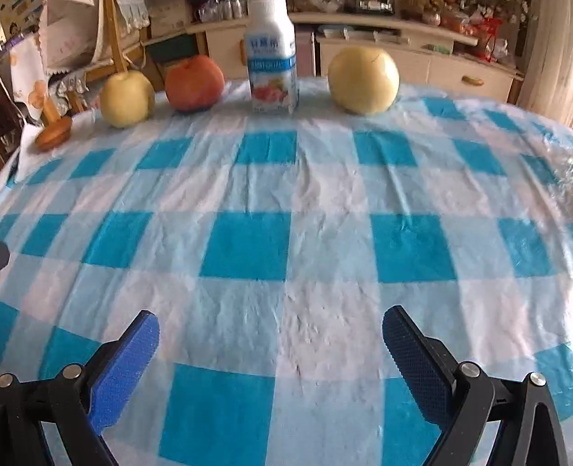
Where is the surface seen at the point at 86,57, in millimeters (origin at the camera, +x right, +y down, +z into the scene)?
(-1030, -925, 949)

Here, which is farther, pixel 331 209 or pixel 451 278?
pixel 331 209

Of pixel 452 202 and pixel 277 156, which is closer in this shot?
pixel 452 202

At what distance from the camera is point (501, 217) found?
0.185 meters

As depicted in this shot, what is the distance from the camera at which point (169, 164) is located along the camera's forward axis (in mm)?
253

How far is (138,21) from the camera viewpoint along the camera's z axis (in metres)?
0.946

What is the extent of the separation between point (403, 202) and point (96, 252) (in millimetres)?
247

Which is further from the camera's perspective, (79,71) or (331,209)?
(79,71)

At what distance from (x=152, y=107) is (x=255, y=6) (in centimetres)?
20.6

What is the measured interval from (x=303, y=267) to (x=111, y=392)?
0.129 meters

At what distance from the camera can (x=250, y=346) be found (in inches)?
5.56

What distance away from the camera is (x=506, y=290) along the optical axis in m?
0.145

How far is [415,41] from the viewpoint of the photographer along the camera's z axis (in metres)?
1.020

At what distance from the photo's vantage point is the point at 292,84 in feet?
0.900

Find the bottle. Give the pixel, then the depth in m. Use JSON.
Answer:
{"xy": [272, 66], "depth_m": 0.254}

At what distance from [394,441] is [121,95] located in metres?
0.425

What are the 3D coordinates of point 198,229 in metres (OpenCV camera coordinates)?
(-0.064, -0.003, 0.197)

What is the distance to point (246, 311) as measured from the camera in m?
0.155
